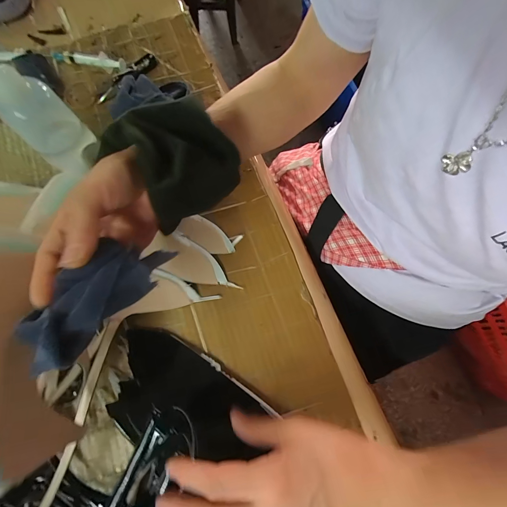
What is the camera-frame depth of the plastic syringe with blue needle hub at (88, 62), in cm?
38.8
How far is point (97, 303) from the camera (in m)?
0.194
